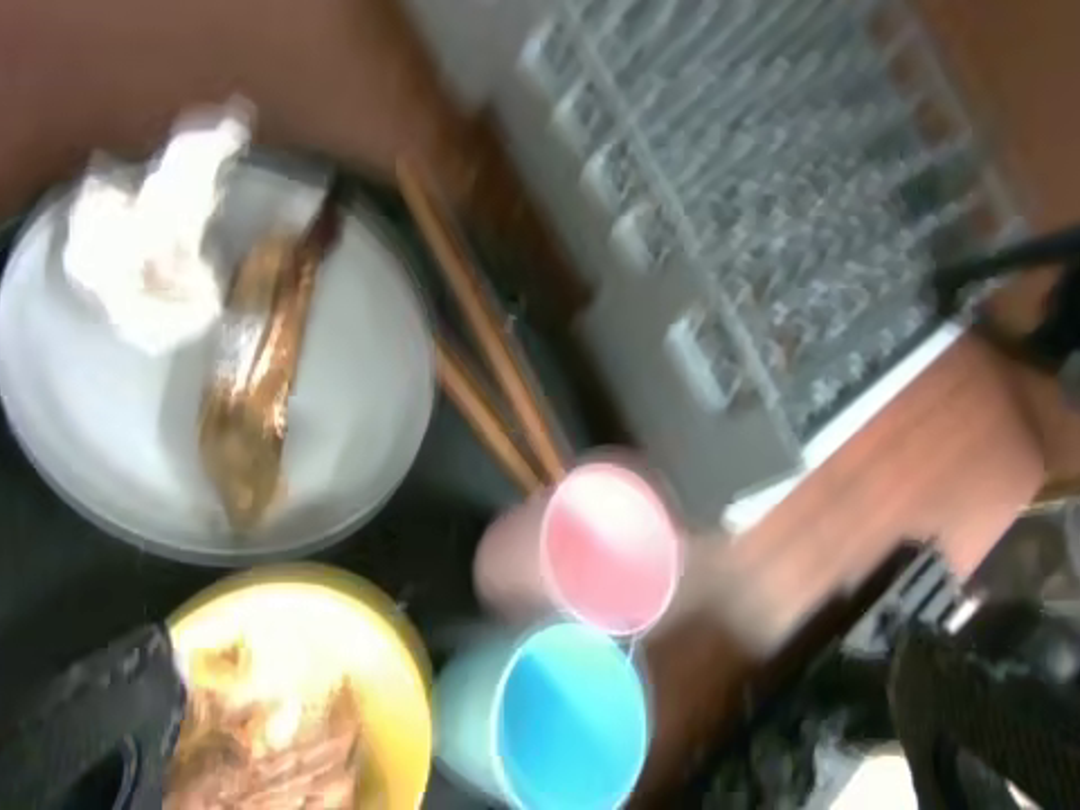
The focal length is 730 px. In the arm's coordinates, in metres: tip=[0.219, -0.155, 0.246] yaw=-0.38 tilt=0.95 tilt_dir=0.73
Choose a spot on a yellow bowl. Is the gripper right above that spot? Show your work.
Yellow bowl: pixel (302, 595)
Spot straight below the gripper: (210, 673)
Error right in the image ≈ 0.027 m
Error up in the image ≈ 0.030 m
Image right, in the arm's axes = (cos(yaw), sin(yaw)) = (cos(-0.38), sin(-0.38)) = (0.929, -0.371)
Image up, in the arm's axes = (-sin(yaw), cos(yaw)) = (0.371, 0.929)
Move = error right · image right + error up · image up = 0.027 · (0.929, -0.371) + 0.030 · (0.371, 0.929) = (0.036, 0.018) m
Goal = tip + move = (0.219, -0.155) + (0.036, 0.018) = (0.255, -0.137) m
Length of the move = √(0.036² + 0.018²) = 0.040 m
Lined up (within 0.02 m)? 0.040 ≥ 0.02, so no
